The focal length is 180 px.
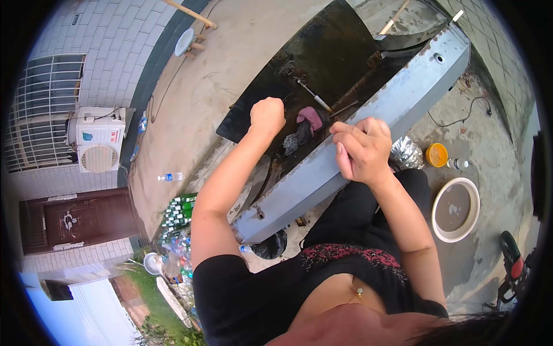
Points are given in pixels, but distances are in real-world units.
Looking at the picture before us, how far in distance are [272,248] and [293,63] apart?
3.226 feet

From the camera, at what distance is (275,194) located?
339 mm

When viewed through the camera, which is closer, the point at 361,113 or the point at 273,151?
the point at 361,113

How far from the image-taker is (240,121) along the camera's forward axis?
1.791 feet

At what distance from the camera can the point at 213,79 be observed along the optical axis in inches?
41.13

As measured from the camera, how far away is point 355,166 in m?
0.235

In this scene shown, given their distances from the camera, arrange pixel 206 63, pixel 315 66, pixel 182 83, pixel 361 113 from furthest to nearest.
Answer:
pixel 182 83 > pixel 206 63 > pixel 315 66 > pixel 361 113

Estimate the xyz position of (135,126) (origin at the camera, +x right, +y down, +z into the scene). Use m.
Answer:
(-2.046, -0.735, 1.954)

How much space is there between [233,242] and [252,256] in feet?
4.437

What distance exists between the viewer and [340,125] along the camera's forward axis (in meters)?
0.239

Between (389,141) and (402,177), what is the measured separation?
372 millimetres

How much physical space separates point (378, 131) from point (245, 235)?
1.161 ft

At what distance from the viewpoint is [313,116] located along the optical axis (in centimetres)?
55.1

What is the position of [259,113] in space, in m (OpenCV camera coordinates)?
(-0.030, -0.127, 0.348)

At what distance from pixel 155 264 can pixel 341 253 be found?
3243mm

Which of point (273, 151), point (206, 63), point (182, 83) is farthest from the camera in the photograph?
point (182, 83)

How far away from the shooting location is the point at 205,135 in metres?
1.109

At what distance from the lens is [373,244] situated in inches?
16.21

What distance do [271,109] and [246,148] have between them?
9.9 centimetres

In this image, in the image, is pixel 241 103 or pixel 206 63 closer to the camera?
pixel 241 103

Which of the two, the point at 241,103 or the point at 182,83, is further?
the point at 182,83

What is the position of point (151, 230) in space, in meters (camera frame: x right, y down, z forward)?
(-1.844, 0.822, 2.118)

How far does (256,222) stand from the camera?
37.9cm
